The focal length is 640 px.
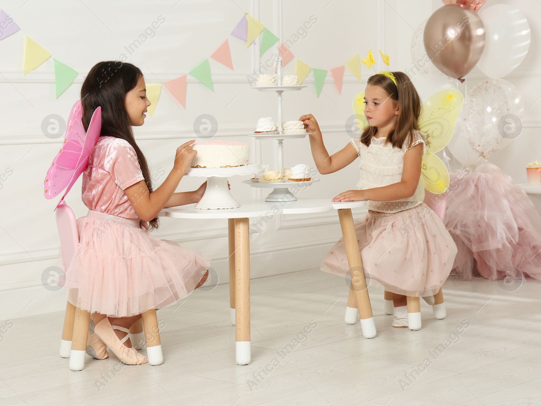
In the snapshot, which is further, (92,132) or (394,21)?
(394,21)

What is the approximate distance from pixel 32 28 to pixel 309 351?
2089 millimetres

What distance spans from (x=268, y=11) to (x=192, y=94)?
2.58 ft

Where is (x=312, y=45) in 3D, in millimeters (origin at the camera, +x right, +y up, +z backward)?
(281, 1055, -4289)

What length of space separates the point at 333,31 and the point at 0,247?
2.58 m

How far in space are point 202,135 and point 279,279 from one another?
1.00 meters

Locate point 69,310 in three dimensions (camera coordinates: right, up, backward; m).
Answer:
(-0.76, -0.40, -2.42)

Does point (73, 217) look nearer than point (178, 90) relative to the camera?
Yes

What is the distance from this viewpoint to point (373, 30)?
4.67m

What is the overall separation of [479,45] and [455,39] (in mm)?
195

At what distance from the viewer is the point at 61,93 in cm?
329

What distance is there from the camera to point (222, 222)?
393 centimetres

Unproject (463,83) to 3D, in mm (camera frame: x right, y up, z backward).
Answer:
(1399, 864, -4612)

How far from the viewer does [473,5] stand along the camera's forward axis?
12.8 ft

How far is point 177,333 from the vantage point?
2.76 m

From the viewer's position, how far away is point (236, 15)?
12.8ft

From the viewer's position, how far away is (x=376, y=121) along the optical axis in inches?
108

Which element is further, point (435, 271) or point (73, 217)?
point (435, 271)

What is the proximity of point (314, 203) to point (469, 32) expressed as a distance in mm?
1883

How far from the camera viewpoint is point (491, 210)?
3739 mm

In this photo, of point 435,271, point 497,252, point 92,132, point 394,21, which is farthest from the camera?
point 394,21

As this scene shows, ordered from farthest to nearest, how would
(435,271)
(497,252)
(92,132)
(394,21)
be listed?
(394,21) → (497,252) → (435,271) → (92,132)

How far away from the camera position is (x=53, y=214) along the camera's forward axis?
3.31 meters
